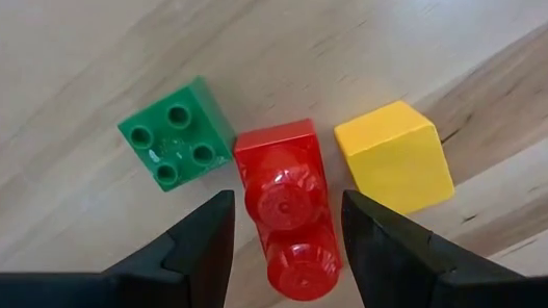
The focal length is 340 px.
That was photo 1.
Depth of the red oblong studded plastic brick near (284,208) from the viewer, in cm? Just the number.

10.9

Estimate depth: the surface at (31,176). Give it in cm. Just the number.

14.8

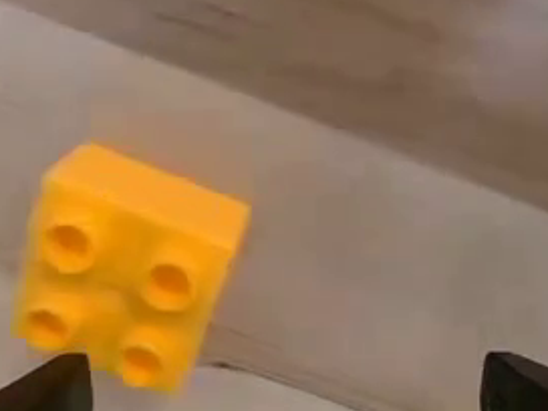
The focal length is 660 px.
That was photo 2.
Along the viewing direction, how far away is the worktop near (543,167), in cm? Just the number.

11.0

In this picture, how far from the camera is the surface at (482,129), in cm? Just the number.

10.9

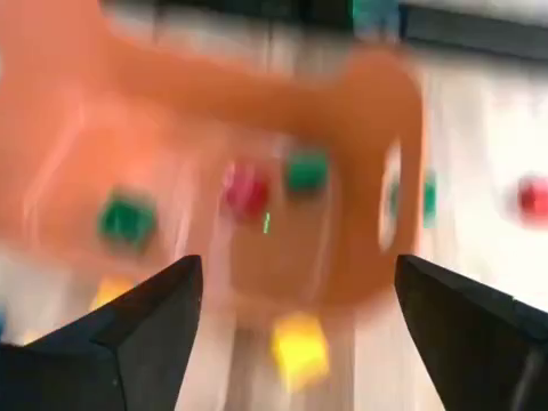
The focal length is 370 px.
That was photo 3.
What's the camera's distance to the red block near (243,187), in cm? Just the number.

30.3

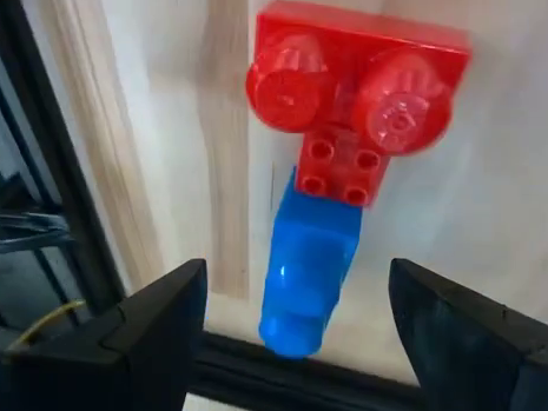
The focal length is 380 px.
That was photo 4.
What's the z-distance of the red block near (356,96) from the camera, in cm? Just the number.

11.0

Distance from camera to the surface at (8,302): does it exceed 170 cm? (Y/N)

Y

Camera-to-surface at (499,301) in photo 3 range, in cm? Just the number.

7.4

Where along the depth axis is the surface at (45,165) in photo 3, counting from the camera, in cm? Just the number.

29.6

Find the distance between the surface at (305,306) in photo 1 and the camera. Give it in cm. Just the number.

17.8

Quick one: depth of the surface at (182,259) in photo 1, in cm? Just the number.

6.2

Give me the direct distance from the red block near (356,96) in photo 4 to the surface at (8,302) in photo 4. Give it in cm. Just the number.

320.6

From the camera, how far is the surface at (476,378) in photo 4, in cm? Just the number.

7.0

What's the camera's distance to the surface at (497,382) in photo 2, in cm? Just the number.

10.2

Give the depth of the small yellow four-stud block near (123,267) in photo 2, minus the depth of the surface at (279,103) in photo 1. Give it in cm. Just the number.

-3.8

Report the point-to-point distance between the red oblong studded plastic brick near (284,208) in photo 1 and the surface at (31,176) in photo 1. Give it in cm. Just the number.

12.1

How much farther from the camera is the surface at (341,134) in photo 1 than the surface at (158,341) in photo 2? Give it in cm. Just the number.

2.9

